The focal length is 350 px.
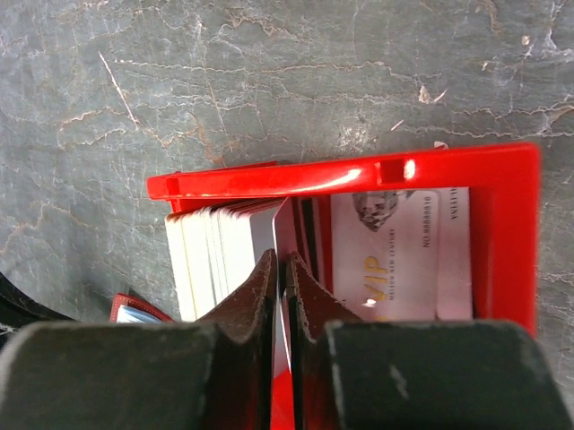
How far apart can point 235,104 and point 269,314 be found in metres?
0.162

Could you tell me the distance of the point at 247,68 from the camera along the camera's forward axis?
20.7cm

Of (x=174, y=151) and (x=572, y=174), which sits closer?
(x=572, y=174)

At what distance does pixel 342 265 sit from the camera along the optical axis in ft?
0.608

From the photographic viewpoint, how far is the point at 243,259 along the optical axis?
158 mm

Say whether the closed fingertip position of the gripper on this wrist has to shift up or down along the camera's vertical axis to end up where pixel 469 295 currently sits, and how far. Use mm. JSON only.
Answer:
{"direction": "down", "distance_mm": 18}

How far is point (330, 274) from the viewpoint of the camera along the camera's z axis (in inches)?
7.43

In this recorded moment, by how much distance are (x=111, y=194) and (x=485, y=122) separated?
0.902ft

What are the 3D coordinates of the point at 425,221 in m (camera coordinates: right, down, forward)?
(0.065, 0.002, 0.162)

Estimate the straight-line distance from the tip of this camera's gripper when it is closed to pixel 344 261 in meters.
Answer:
0.048

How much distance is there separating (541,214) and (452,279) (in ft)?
0.152

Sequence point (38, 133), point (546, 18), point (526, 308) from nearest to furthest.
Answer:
point (526, 308) < point (546, 18) < point (38, 133)

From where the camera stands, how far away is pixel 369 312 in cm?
18.3

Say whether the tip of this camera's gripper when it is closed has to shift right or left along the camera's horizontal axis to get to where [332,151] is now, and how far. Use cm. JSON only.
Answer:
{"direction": "right", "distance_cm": 2.8}

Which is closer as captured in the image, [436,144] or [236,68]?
[436,144]

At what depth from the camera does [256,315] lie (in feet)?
0.268

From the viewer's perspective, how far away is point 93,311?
347 millimetres

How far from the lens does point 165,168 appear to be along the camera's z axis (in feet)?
0.842

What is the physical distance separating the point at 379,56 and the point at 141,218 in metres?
0.212

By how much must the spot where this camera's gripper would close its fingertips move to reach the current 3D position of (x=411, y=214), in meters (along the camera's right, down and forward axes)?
(0.061, -0.018, 0.015)

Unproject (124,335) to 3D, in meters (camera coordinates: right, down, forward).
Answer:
(-0.016, 0.012, 0.034)

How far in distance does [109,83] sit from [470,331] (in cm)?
30.1

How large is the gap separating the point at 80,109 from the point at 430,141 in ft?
0.911

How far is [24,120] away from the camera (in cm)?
33.8

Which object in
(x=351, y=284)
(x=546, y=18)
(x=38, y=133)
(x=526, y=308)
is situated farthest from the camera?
(x=38, y=133)

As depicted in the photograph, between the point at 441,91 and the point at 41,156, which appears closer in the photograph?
the point at 441,91

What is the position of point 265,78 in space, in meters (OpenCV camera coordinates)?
(-0.011, -0.079, 0.201)
